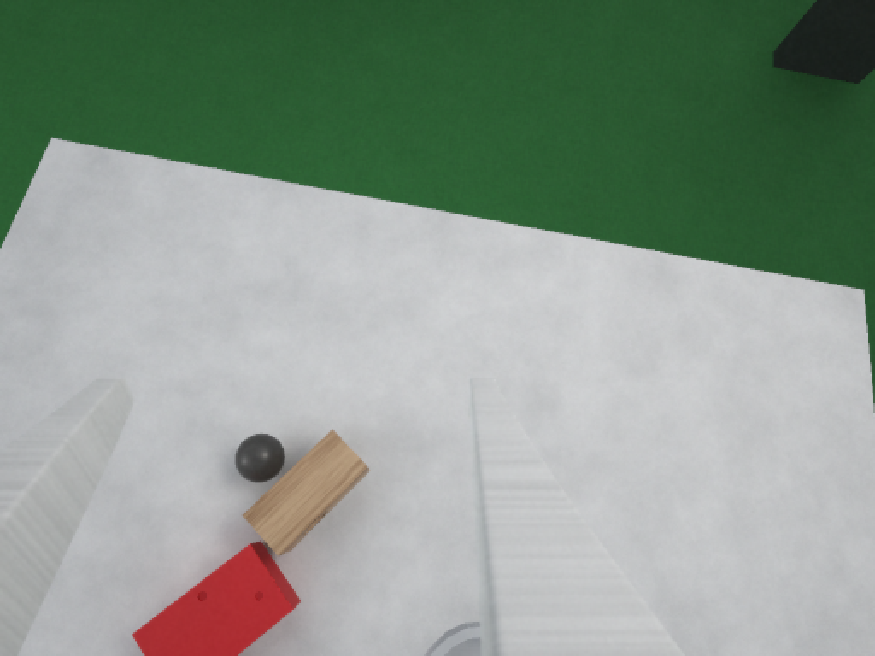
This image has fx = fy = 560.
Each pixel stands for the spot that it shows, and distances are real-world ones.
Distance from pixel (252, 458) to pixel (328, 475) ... 6.3 centimetres
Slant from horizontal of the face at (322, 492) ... 1°
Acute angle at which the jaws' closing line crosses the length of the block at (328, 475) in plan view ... 46°
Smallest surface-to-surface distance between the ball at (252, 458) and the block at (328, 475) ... 1.0 centimetres
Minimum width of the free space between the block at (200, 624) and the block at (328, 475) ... 1.1 centimetres
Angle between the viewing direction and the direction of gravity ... 18°
